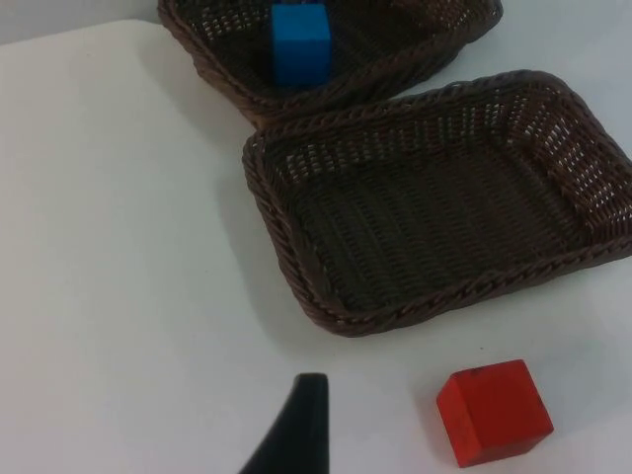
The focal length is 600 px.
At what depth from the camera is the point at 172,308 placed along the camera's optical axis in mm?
453

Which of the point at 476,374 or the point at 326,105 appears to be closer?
the point at 476,374

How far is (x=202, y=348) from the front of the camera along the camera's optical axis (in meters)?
0.44

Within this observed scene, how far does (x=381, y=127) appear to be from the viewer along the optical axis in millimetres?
506

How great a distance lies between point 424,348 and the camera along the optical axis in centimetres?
44.8

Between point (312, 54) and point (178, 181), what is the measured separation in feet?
0.54

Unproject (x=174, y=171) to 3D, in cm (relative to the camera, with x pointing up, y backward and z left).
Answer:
(6.7, -52.9, 12.7)

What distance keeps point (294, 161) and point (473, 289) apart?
7.13 inches

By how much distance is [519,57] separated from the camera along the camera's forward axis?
65.2 centimetres

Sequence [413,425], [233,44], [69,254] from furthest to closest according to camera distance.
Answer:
[233,44] → [69,254] → [413,425]

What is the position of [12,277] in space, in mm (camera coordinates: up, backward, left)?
(-22, -459, 231)

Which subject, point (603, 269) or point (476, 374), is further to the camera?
point (603, 269)

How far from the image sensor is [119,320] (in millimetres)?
445

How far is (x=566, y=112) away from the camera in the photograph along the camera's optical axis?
20.47 inches

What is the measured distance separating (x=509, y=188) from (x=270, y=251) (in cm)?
21.5

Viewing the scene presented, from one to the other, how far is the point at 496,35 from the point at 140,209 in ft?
1.42

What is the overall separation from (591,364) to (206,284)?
293 millimetres

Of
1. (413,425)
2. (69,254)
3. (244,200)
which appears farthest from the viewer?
(244,200)

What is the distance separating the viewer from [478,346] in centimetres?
45.2

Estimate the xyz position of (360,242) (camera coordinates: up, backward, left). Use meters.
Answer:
(0.005, -0.482, -0.033)

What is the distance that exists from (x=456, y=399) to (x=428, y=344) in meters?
0.07

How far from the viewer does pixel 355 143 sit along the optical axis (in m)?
0.51

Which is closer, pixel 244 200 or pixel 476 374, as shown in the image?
pixel 476 374
